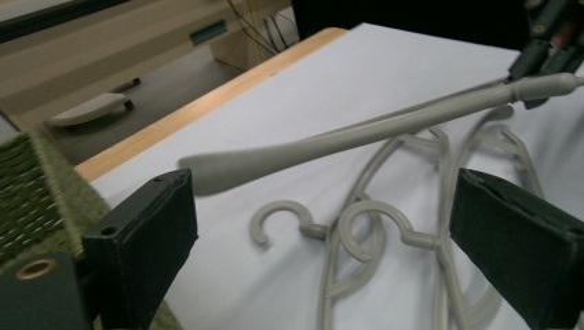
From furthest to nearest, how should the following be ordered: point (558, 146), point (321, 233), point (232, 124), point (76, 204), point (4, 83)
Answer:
point (4, 83) > point (232, 124) > point (558, 146) > point (321, 233) > point (76, 204)

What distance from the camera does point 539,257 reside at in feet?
0.213

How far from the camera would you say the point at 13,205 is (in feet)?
1.019

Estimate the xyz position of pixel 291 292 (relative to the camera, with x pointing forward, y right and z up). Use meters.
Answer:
(0.262, -0.001, -0.112)

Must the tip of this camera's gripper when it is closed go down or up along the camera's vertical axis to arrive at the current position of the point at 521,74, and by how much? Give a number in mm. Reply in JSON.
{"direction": "up", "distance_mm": 69}

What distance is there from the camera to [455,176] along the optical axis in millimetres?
318

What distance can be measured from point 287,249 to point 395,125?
0.528 feet

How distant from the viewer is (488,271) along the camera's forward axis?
0.081 meters

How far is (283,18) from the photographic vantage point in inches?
74.98

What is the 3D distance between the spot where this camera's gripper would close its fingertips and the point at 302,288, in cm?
18.1

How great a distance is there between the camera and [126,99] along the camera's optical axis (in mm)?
1762

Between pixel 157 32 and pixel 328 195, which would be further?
pixel 157 32

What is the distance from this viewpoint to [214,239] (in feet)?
1.032

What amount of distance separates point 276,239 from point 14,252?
0.289 metres

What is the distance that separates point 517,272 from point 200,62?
231.6cm

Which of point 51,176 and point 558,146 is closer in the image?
point 51,176

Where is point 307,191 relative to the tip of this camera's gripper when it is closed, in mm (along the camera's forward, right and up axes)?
(230, 8, -24)

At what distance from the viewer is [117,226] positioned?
6.3 centimetres

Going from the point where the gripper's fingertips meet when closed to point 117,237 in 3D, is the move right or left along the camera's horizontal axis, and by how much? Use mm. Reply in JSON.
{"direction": "left", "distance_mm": 45}

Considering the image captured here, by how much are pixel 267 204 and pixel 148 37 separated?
1.353 meters

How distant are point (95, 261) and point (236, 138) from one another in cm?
38.1

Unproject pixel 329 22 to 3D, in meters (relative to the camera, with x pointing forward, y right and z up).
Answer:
(1.503, 0.188, 0.719)

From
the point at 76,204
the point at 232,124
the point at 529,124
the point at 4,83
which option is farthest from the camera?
the point at 4,83

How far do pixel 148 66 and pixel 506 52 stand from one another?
1419 millimetres

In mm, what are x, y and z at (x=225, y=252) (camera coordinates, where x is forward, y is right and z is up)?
(302, -68, -89)

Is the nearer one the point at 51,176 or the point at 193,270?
the point at 51,176

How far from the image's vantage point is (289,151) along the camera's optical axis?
8.35 inches
